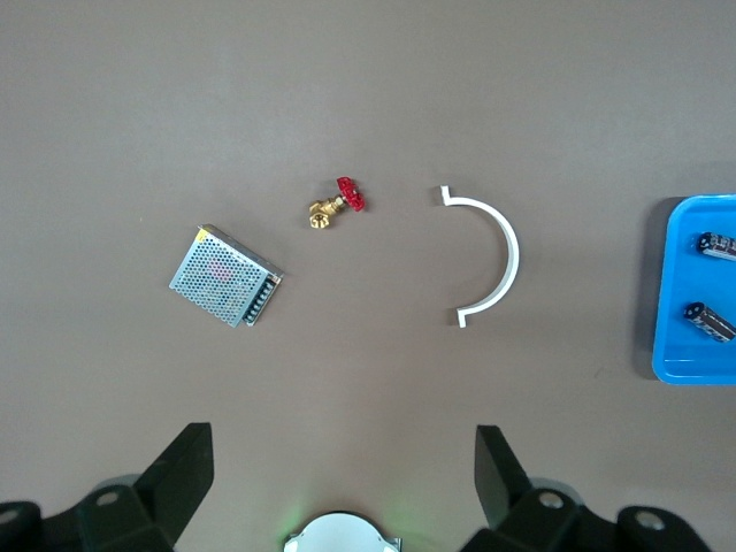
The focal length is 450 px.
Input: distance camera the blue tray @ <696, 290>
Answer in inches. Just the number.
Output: 24.6
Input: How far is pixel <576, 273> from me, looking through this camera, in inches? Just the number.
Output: 24.7
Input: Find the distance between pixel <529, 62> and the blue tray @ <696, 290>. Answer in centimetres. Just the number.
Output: 39.4
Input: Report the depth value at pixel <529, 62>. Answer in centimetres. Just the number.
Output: 57.5
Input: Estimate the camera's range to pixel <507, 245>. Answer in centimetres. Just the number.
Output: 62.5
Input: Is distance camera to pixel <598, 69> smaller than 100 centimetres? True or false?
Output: True.
